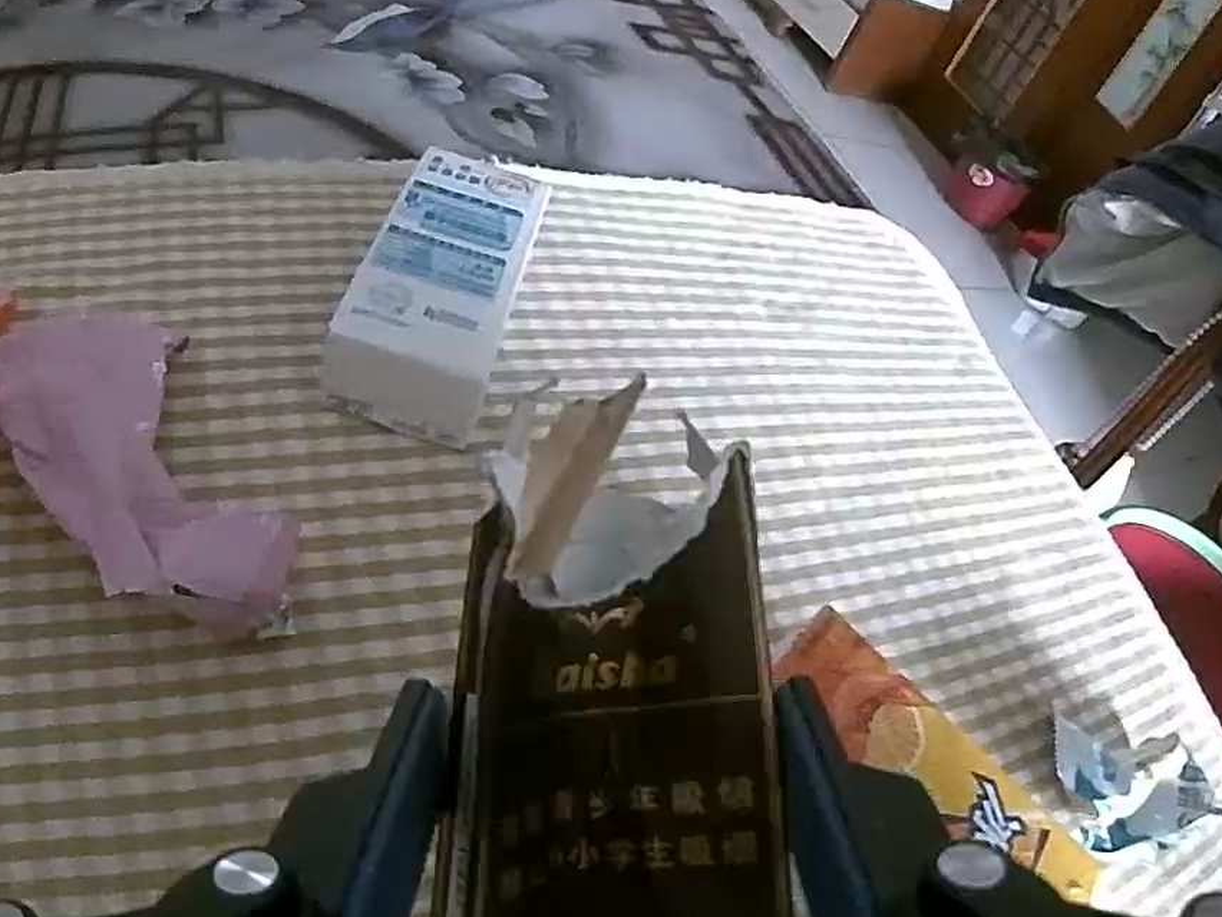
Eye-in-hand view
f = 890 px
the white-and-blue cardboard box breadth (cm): 5.1
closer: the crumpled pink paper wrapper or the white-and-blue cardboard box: crumpled pink paper wrapper
